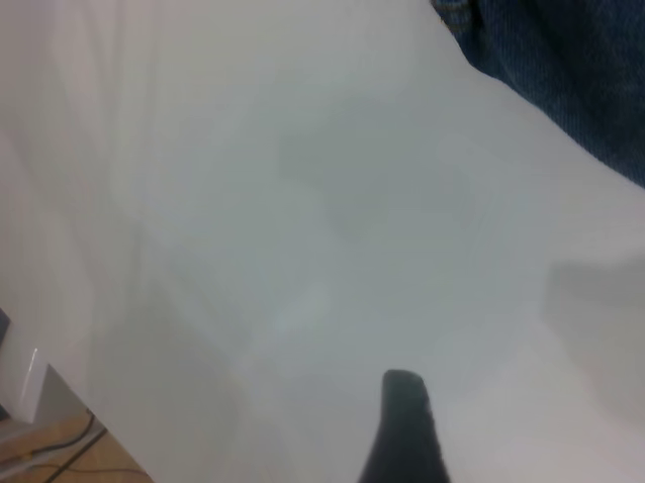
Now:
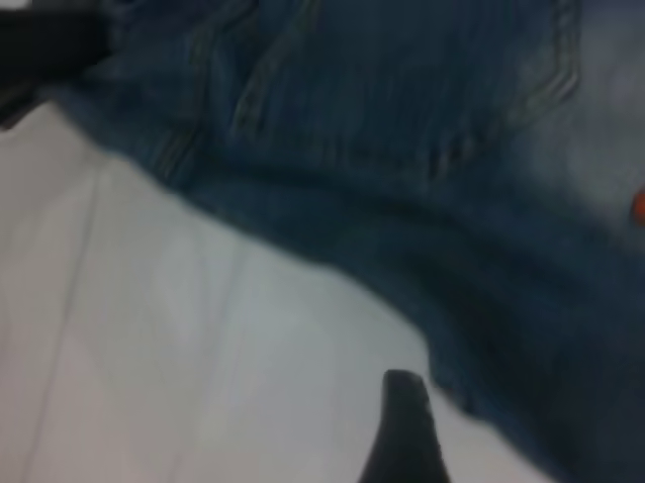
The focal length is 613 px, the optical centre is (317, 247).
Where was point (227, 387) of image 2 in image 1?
[219, 140]
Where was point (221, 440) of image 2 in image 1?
[215, 197]
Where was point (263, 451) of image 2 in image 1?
[260, 206]
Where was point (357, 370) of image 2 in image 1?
[365, 107]
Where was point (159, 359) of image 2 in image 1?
[142, 115]
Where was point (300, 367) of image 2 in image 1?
[300, 109]
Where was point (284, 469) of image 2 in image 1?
[283, 223]
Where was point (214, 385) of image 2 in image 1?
[204, 139]
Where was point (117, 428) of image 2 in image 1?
[105, 194]
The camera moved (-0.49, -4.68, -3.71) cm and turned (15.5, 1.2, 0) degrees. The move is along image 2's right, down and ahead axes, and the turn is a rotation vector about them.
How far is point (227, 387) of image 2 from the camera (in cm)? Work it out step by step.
Match in image 1: (219, 140)
Lens distortion: small
Corrected for the turn = (219, 140) rotated by (-15.5, -1.2, 0) degrees = (207, 307)
Disparity in y = 307 - 387 = -80 px
Pixels from centre = 307 - 247 = 60 px
Depth = (focal length × move down - pixels from centre × move ahead) / disparity = (613 × (-4.68) - 60 × (-3.71)) / (-80) = (-2868.84 - (-222.6)) / (-80) = -2646.24 / (-80) = 33.1 cm
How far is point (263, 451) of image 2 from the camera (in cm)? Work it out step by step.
Match in image 1: (260, 206)
Lens distortion: small
Corrected for the turn = (260, 206) rotated by (-15.5, -1.2, 0) degrees = (246, 374)
Disparity in y = 374 - 451 = -77 px
Pixels from centre = 374 - 247 = 127 px
Depth = (focal length × move down - pixels from centre × move ahead) / disparity = (613 × (-4.68) - 127 × (-3.71)) / (-77) = (-2868.84 - (-471.17)) / (-77) = -2397.67 / (-77) = 31.1 cm
